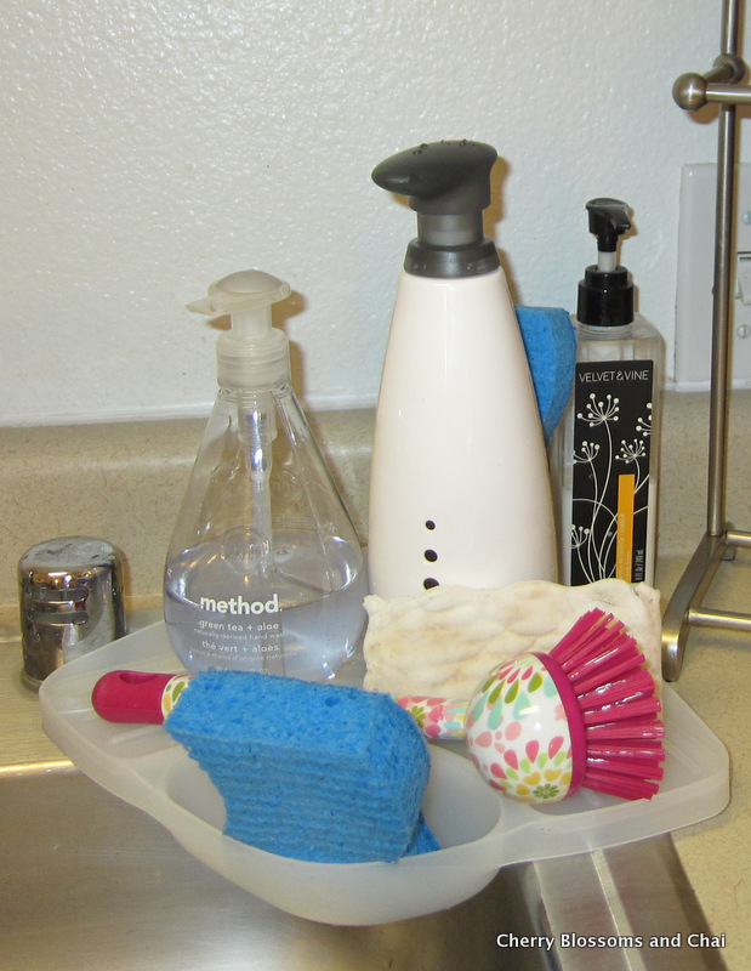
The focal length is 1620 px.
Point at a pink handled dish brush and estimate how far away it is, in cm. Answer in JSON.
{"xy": [510, 716], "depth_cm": 60.5}
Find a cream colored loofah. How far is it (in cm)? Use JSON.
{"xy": [490, 631], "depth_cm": 66.2}
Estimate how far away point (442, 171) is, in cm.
62.8
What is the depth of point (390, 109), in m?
0.77
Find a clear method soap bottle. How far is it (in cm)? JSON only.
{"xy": [262, 517], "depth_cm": 72.0}
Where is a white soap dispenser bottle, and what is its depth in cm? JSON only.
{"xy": [456, 399], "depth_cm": 65.3}
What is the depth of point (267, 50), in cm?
75.3
